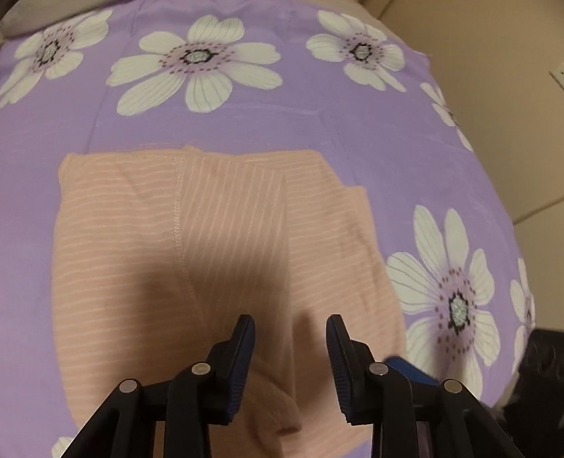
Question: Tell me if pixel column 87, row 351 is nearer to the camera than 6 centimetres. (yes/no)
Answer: No

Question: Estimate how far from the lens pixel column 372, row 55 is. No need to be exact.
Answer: Pixel column 372, row 55 has a depth from the camera of 41 centimetres.

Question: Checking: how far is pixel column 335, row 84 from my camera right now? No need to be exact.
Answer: Pixel column 335, row 84 lies at roughly 33 centimetres from the camera.

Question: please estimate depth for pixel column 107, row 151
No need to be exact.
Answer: In camera coordinates, pixel column 107, row 151 has a depth of 18 centimetres.

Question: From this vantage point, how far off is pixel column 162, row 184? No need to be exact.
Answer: The distance between the lens and pixel column 162, row 184 is 16 centimetres.

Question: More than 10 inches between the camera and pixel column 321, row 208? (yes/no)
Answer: No

